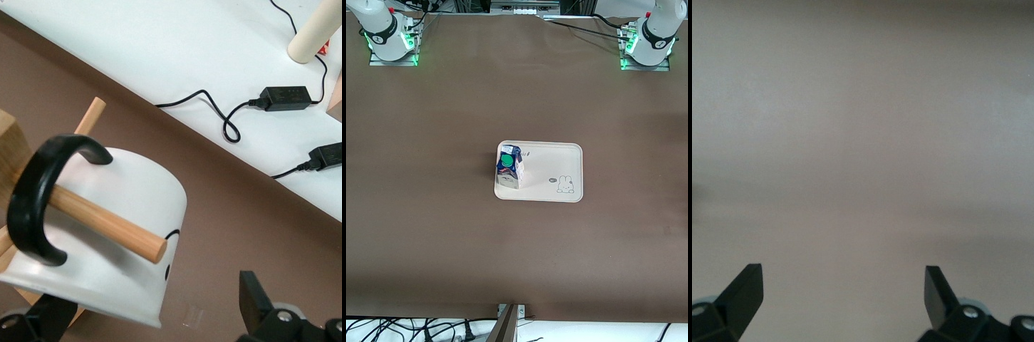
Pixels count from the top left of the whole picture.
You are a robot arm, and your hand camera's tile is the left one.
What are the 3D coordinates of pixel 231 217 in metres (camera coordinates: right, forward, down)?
(0.105, 0.472, 0.080)

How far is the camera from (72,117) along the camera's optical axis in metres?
0.479

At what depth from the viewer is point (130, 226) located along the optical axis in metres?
0.105

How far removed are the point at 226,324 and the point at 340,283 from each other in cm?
22.8

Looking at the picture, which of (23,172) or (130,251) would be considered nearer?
(23,172)

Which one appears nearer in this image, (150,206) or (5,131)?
(5,131)

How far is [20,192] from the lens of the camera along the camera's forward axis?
10.0 centimetres

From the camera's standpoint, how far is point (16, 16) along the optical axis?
1.806 feet

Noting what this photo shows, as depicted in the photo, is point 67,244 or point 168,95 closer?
point 67,244

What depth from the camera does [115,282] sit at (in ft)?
0.432

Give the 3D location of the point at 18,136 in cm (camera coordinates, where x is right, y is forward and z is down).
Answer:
(-6.0, 10.9, -1.4)

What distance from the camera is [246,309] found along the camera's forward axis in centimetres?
13.0

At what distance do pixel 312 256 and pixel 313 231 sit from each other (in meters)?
0.046

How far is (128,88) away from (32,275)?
46.8 cm

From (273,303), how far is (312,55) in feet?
1.900

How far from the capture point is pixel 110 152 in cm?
14.5

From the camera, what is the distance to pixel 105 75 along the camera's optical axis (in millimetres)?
529

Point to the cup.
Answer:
[113, 206]
